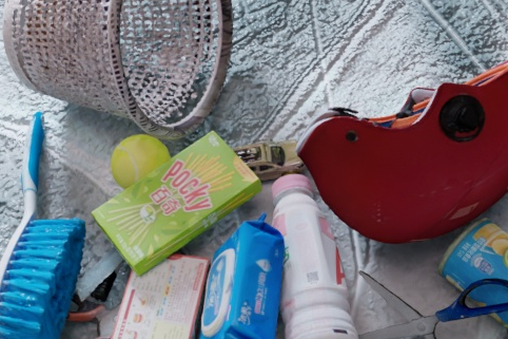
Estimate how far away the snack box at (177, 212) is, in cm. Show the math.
Opposite edges: (114, 245), (240, 158)
Physical size: about 15.7 cm
Apparent size = sqrt((240 - 114)^2 + (245 - 158)^2) = 153 px
Focal length: about 970 px
Depth = focal length * physical size / apparent size = 970 * 15.7 / 153 = 99.5 cm
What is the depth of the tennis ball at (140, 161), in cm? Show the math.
Opposite edges: (112, 176), (163, 142)
Physical size: about 6.5 cm
Apparent size = sqrt((163 - 112)^2 + (176 - 142)^2) = 61 px
Depth = focal length * physical size / apparent size = 970 * 6.5 / 61 = 103.4 cm
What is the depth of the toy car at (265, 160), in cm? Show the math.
Opposite edges: (237, 154), (296, 141)
Physical size: about 6.4 cm
Apparent size = sqrt((296 - 237)^2 + (154 - 141)^2) = 60 px
Depth = focal length * physical size / apparent size = 970 * 6.4 / 60 = 103.5 cm
